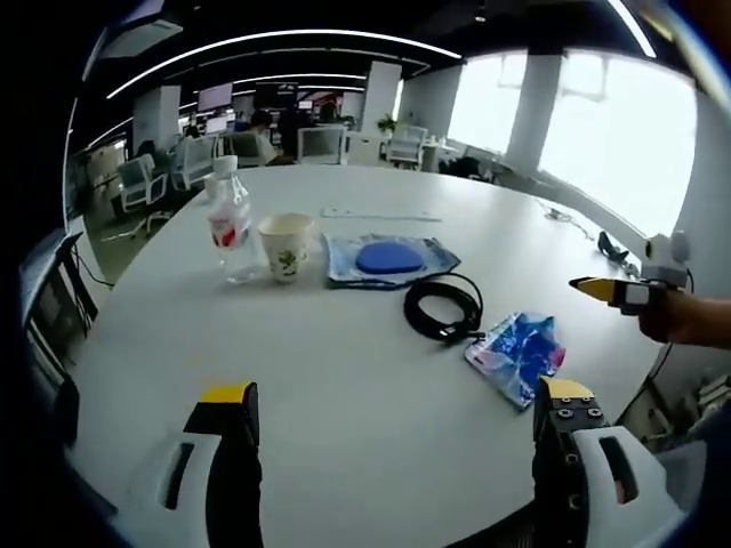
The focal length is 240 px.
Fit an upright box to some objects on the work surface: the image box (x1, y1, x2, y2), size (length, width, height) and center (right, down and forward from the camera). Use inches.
black coiled cable: [403, 273, 484, 346]; [4.4, 4.3, 0.9]; [4.2, 1.7, 12.1] in

